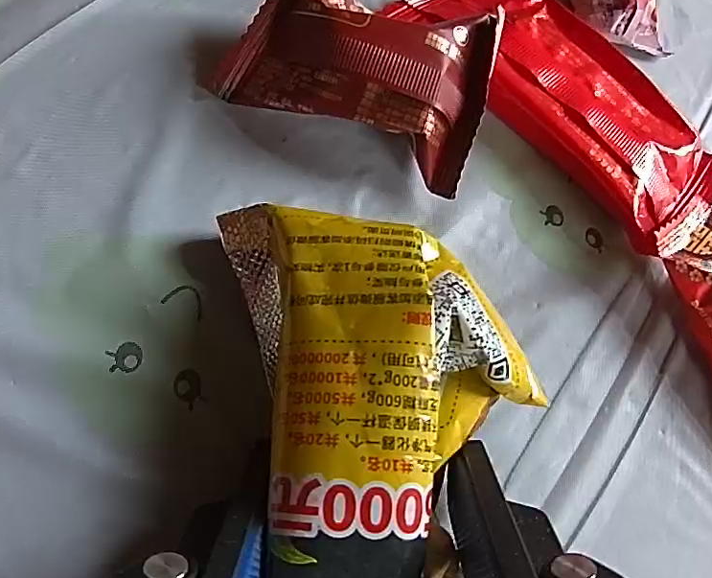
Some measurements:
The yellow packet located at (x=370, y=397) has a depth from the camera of 0.096 meters.
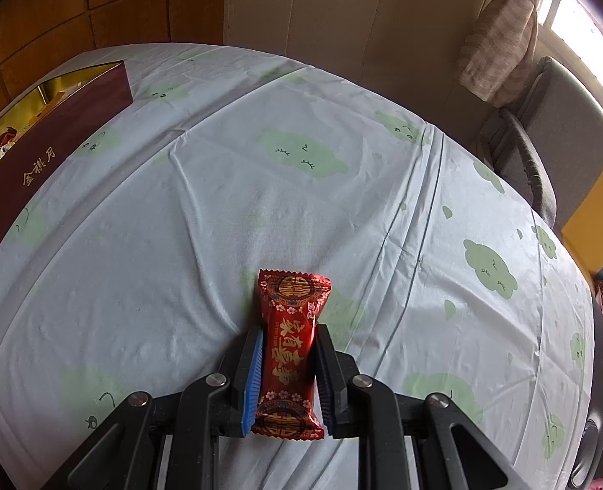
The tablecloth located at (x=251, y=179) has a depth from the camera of 0.166 meters.
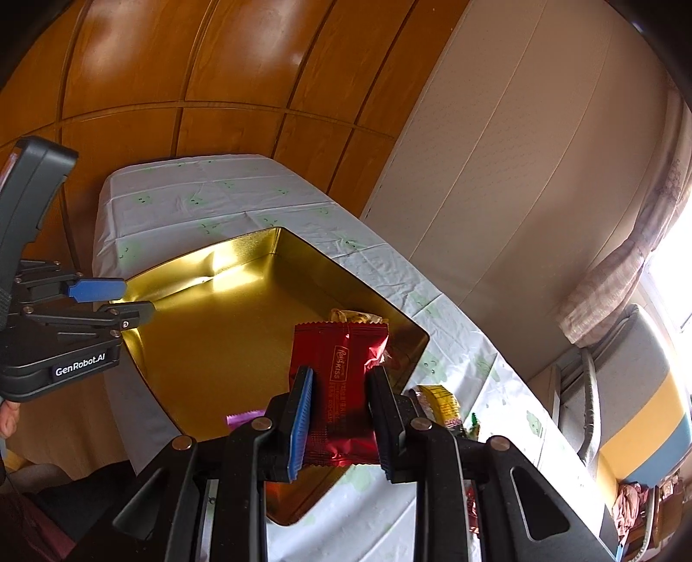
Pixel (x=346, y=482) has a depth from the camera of 0.211 meters.
